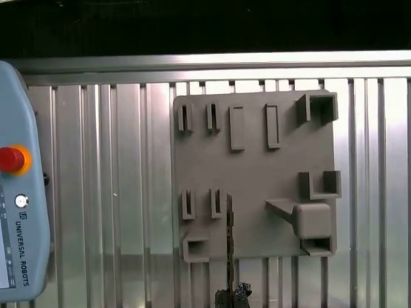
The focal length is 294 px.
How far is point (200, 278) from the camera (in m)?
0.393
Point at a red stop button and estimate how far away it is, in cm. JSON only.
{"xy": [10, 158], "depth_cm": 32.8}
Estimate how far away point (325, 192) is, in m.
0.361
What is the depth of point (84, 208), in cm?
39.1
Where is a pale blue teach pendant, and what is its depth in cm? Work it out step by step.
Location: (6, 244)
Opposite edges: (13, 66), (13, 301)
Size in pixels = 301 - 66 = 235 px
Real size ~ 28.7 cm
Distance = focal length * real size / size in pixels = 294 * 28.7 / 235 = 35.9 cm
